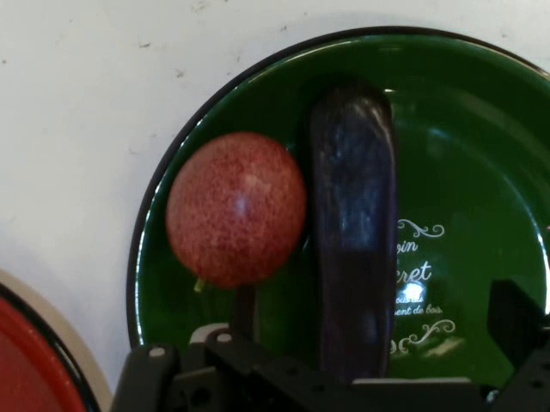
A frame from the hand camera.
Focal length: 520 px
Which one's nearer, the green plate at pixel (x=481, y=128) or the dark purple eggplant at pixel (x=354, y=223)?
the dark purple eggplant

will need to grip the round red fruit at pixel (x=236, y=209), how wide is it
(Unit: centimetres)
about 6.3 centimetres

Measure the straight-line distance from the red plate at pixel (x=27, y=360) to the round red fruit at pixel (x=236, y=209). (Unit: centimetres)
about 13.0 centimetres

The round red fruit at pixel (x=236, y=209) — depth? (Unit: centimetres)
about 19.7 centimetres

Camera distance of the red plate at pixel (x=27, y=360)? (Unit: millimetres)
about 242 millimetres

